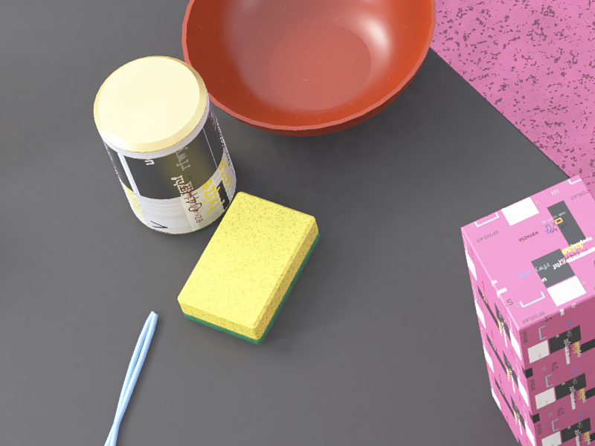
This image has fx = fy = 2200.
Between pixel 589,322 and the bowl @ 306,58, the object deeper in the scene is the bowl @ 306,58.
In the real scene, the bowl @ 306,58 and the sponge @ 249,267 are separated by 0.18 meters, point to point.
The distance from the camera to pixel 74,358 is 1.44 meters.
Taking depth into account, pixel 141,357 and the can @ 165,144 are 0.14 meters apart.
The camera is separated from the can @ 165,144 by 1.38 meters.
